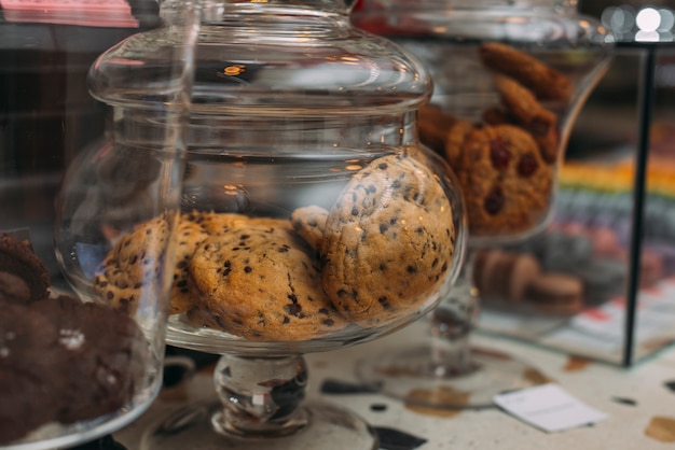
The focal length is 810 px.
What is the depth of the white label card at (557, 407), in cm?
72.5
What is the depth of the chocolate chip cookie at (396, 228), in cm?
49.6
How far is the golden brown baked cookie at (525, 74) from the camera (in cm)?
73.0
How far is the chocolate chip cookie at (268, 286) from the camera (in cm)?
48.5
